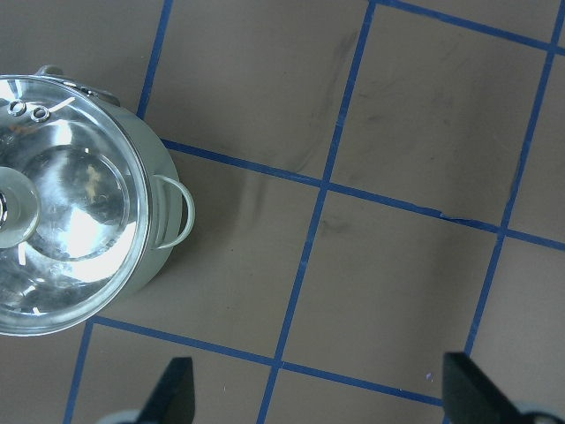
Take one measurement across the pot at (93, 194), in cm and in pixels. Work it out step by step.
Actual size ≈ 21.2 cm
Opposite edges: (97, 90), (97, 311)
Size in pixels = 311 − 90 = 221 px
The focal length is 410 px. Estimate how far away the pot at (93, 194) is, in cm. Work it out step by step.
Depth = focal length × actual size ÷ size in pixels = 410 × 21.2 ÷ 221 = 39.3 cm
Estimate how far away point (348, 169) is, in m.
0.513
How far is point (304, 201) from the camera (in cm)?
51.4
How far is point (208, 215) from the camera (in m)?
0.512
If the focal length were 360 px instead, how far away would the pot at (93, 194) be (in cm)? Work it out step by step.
Depth = focal length × actual size ÷ size in pixels = 360 × 21.2 ÷ 221 = 34.5 cm
